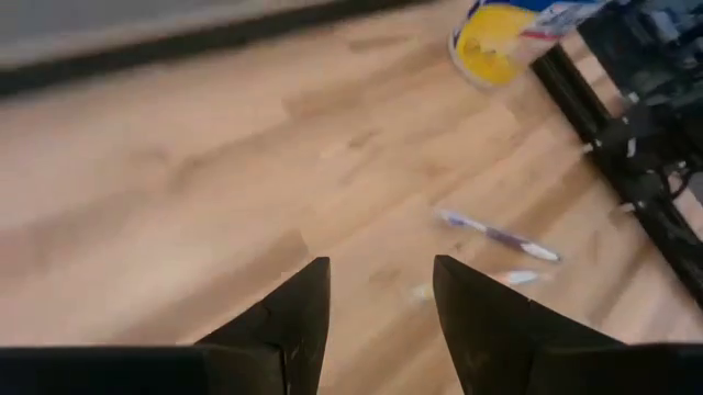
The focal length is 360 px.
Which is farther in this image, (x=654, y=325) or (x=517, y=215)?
(x=654, y=325)

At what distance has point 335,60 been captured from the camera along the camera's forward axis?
0.41 meters

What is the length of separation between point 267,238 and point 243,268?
3.3 cm

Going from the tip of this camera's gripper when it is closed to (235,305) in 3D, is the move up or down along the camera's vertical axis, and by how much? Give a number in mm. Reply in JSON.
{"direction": "down", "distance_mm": 66}

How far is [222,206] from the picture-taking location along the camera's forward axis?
0.31 meters

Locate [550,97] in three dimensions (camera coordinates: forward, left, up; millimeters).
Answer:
(556, -311, 164)

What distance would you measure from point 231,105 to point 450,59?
31.1 cm

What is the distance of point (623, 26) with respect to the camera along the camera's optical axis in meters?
2.27

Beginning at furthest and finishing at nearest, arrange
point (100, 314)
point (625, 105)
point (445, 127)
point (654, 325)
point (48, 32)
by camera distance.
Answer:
point (625, 105)
point (654, 325)
point (445, 127)
point (48, 32)
point (100, 314)

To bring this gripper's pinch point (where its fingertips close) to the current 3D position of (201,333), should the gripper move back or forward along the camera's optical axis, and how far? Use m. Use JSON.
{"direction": "forward", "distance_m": 0.163}

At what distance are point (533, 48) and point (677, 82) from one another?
2.76 metres

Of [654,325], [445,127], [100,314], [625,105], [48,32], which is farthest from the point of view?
[625,105]

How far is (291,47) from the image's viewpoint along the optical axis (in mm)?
393

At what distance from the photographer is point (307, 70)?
39.1 cm

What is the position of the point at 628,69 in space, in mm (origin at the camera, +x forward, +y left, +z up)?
(2155, -1687, 806)

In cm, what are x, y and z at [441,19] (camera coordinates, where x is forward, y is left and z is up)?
(51.1, -12.6, 26.3)

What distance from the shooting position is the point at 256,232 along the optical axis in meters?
0.31

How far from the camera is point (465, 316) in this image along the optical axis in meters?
0.08

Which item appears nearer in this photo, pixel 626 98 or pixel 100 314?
pixel 100 314

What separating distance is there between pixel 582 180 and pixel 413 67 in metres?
0.30

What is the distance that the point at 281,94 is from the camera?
14.51 inches

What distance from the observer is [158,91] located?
0.32 m

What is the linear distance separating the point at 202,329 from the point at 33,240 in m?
0.13

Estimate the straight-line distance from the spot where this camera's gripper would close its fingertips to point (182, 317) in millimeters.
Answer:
226

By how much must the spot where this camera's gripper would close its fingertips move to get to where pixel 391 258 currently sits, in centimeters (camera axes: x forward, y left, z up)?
(24.7, -2.8, -3.8)

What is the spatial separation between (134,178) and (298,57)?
210mm
